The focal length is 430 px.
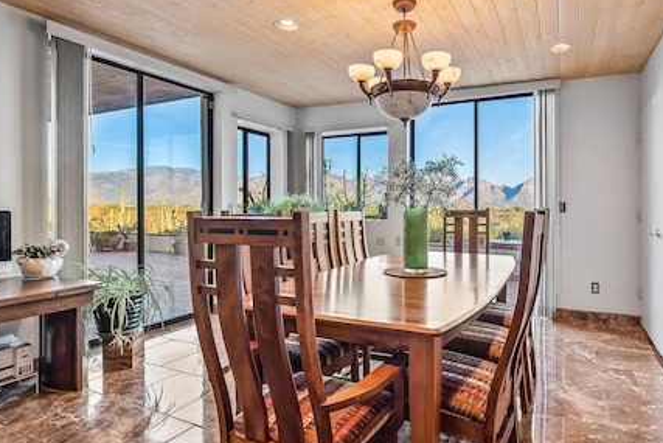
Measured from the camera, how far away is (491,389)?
1436 mm

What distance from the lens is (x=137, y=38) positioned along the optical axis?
369 cm

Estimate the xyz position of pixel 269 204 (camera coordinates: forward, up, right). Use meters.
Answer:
(5.67, 0.23, -0.77)

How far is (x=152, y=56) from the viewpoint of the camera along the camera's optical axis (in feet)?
13.5

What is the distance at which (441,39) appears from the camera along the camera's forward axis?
134 inches

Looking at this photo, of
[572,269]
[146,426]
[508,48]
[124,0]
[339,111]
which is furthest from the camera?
[339,111]

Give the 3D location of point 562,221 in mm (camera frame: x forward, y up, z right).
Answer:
(4413, 2, 2488)

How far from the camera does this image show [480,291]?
1861 mm

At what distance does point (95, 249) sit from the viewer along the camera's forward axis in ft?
13.0

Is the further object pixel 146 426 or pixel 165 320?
pixel 165 320

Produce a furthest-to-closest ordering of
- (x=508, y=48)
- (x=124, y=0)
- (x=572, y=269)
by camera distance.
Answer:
(x=572, y=269) > (x=508, y=48) > (x=124, y=0)

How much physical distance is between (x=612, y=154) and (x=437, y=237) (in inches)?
83.9

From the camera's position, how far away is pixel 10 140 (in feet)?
10.7

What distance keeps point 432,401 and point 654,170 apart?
3.24 metres

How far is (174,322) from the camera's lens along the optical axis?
4.64 metres

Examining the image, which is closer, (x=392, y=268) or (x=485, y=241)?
(x=392, y=268)

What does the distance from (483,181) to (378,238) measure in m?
1.53

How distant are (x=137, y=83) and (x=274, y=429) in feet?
12.7

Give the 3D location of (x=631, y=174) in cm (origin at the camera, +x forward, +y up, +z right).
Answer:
(408, 47, 303)

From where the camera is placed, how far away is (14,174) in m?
3.27

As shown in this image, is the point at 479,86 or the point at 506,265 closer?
the point at 506,265

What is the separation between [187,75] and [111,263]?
1.92 metres

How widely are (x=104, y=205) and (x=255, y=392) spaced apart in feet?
10.8
